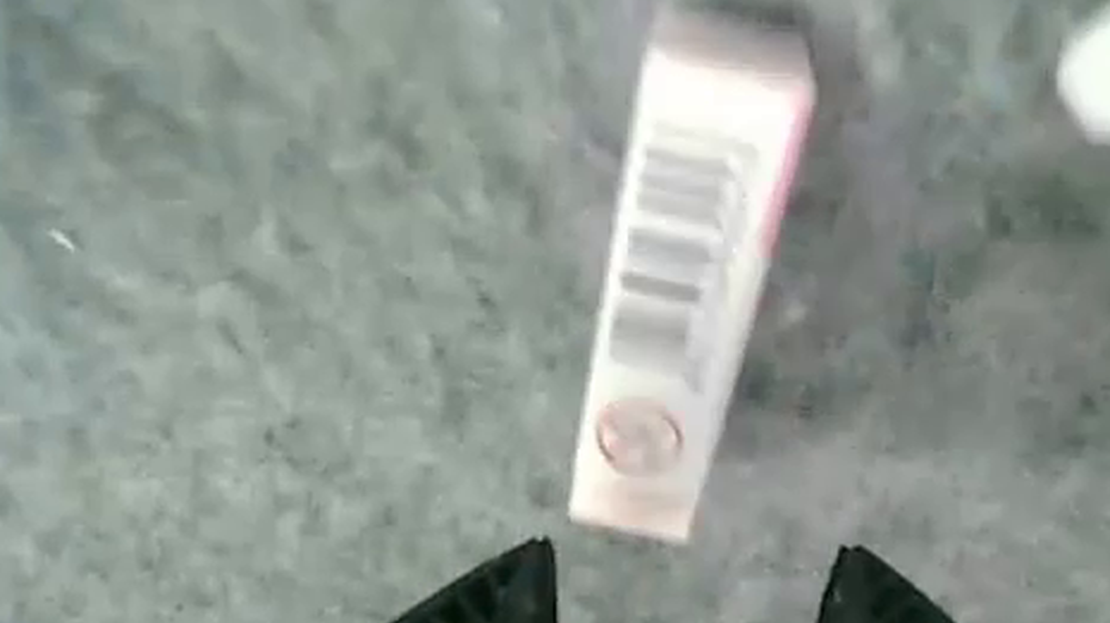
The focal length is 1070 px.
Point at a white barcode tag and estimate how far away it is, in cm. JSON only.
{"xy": [726, 87], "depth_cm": 10.2}
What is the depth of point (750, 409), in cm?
14.1
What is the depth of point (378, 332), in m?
0.138
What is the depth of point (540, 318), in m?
0.135
